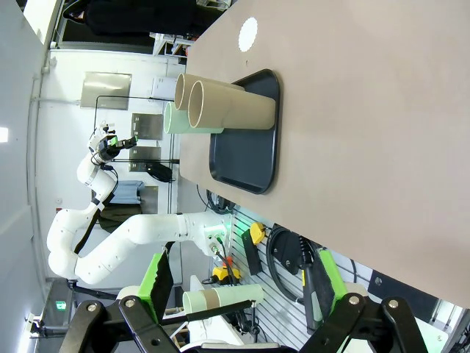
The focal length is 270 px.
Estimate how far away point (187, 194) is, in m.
4.04
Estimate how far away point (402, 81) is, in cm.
26.5
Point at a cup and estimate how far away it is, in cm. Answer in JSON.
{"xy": [217, 106], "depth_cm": 44.0}
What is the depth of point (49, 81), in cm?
329.0
